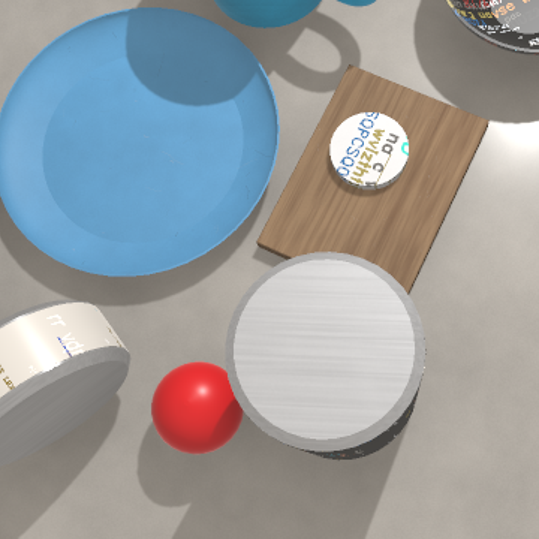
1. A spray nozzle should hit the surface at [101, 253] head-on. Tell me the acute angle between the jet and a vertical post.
24 degrees.
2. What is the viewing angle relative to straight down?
17 degrees.
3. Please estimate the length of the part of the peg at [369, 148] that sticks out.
0.6 centimeters.
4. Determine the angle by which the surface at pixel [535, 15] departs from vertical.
90 degrees.
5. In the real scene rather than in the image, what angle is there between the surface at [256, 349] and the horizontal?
0 degrees.
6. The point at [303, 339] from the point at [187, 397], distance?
9.0 centimeters.
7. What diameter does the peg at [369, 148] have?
4.0 centimeters.
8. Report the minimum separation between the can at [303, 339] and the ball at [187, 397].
1.0 centimeters.
